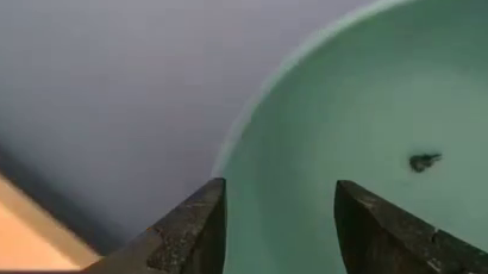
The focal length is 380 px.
<question>Relative to my fingertips, how far to the side is the green bowl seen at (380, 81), in m? No need to be exact.</question>
<answer>Right: 0.05 meters</answer>
<question>To aim the TCP right at the green bowl, is that up or down in the image?</question>
<answer>Up</answer>
<question>How far ahead of the fingertips, along the approach axis, is the green bowl, in m? No need to be exact.</question>
<answer>0.07 meters</answer>
